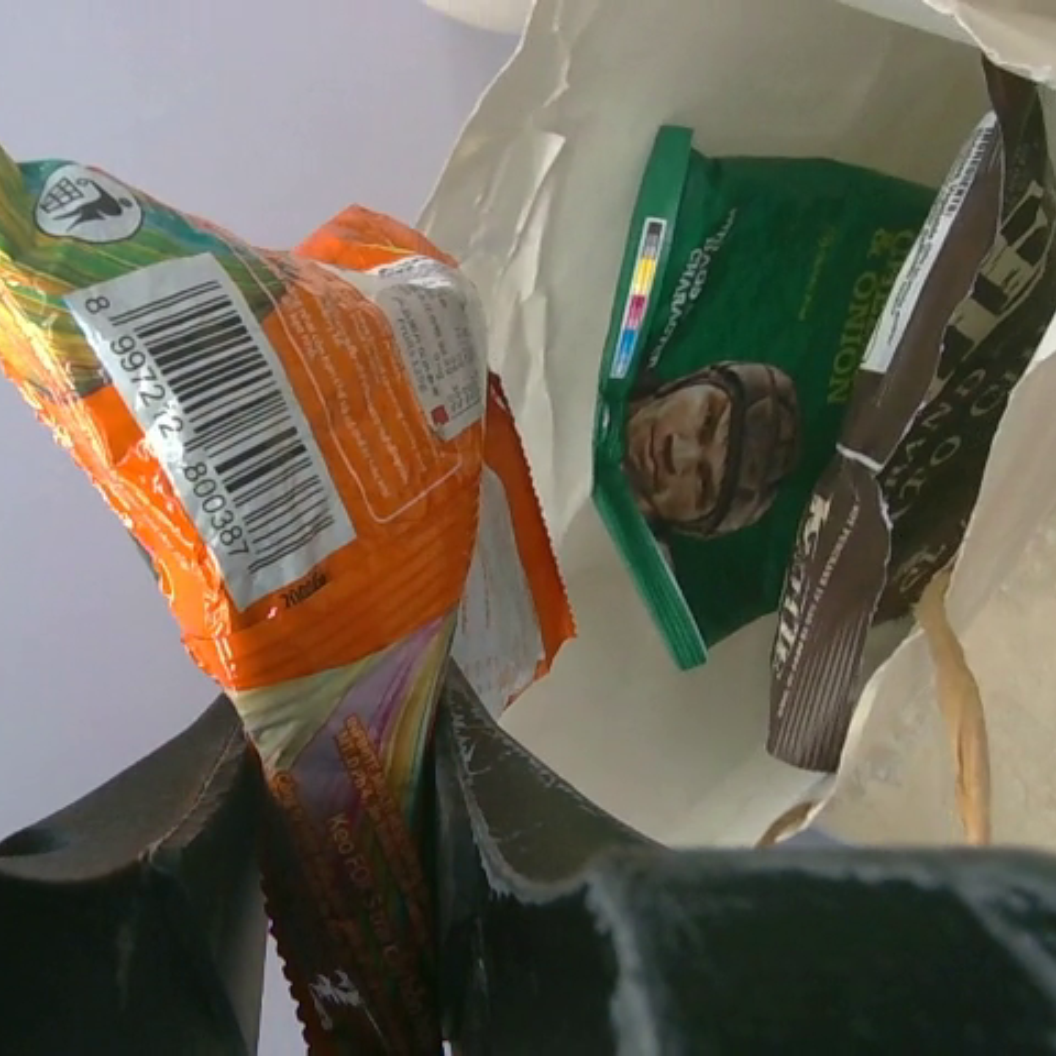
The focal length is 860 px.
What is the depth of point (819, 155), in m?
0.332
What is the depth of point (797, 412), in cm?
37.6
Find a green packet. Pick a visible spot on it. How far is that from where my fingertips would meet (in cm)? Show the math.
Where the fingertips would meet: pixel (355, 679), depth ≈ 14.8 cm
Green packet: pixel (760, 262), depth ≈ 32.6 cm
Forward = object depth - fingertip depth = 32.6 - 14.8 = 17.8 cm
Right of the fingertips ≈ 14.5 cm
Down from the fingertips ≈ -12.9 cm
Straight-line distance = √(forward² + right² + down²) = √(17.8² + 14.5² + (-12.9)²) = 26.3 cm
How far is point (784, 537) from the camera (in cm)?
39.6
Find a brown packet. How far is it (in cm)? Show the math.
Position in the image: (980, 284)
Opposite edges: (784, 761), (1044, 128)
Size in the image = √((1044 - 784)² + (761 - 128)²) = 684 px
Real size ≈ 16.9 cm
Depth = focal length · real size / size in the image = 860 · 16.9 / 684 = 21.2 cm
